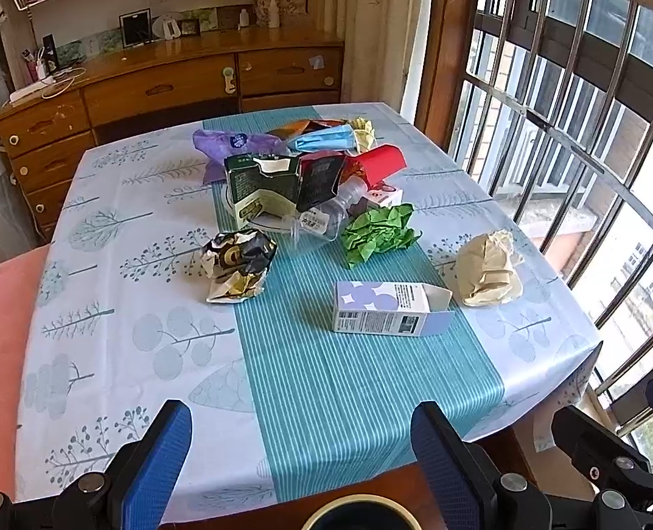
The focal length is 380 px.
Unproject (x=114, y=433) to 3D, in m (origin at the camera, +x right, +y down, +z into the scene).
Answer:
(-0.181, 0.141, 0.259)

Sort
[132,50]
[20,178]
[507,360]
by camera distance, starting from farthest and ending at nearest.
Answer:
[132,50], [20,178], [507,360]

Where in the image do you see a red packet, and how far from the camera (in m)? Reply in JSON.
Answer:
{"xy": [381, 161], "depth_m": 0.437}

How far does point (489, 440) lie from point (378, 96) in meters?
0.973

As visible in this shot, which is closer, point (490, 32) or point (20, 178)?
point (490, 32)

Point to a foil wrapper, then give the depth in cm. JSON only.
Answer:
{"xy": [238, 262], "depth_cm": 35.3}

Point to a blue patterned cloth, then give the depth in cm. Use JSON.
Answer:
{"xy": [113, 323], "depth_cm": 34.1}

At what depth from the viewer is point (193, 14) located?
1.192m

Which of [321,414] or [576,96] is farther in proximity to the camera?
[576,96]

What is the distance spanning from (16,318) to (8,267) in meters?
0.178

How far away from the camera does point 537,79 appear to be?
27.46 inches

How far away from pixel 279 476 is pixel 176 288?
0.735 ft

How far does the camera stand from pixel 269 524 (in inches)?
28.39

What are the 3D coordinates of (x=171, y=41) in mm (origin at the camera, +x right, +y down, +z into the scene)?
(-555, -877, 1153)

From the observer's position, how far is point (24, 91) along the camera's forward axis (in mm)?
854

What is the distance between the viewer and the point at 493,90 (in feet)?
2.729

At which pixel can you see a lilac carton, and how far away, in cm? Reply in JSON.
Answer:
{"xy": [390, 309], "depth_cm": 33.2}

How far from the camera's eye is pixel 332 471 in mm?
286

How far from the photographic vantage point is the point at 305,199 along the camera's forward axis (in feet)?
1.385

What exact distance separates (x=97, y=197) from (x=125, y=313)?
26.7 centimetres

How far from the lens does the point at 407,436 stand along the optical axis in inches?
11.44

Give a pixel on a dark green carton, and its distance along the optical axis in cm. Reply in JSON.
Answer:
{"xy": [262, 188], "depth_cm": 42.2}

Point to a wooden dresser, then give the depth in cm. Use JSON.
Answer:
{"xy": [174, 86], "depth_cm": 98.8}
